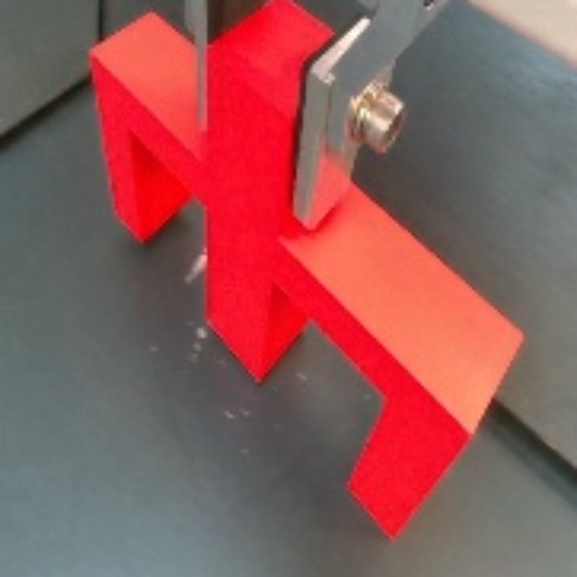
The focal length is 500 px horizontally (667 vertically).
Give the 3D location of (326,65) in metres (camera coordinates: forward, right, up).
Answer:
(0.114, 0.009, 0.039)

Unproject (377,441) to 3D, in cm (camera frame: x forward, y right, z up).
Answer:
(16.3, 2.8, -3.6)

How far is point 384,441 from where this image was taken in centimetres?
16.1

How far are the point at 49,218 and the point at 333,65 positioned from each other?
176 millimetres

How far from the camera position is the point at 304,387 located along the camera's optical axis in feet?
0.673

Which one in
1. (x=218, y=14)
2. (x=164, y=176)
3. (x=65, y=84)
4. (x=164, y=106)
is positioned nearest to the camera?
(x=218, y=14)

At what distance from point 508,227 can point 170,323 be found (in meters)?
0.138

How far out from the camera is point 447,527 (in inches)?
7.29

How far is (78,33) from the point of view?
0.897 ft

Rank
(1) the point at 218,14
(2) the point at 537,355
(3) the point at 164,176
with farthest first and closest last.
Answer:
(3) the point at 164,176, (2) the point at 537,355, (1) the point at 218,14

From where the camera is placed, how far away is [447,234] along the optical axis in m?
0.205

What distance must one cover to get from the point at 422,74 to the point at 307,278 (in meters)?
0.102

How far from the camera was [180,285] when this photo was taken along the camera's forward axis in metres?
0.222

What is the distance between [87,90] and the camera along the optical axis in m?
0.281

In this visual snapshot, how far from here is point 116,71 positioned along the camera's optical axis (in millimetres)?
176

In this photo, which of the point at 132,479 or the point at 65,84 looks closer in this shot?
the point at 132,479

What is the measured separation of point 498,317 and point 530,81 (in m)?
0.087

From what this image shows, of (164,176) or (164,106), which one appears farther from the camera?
(164,176)

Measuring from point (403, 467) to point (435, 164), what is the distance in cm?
9.6

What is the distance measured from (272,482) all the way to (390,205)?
97 millimetres

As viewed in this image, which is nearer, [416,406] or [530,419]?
[416,406]

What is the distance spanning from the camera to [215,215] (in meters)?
0.171

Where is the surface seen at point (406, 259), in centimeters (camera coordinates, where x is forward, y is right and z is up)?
(15.3, 3.5, 0.7)
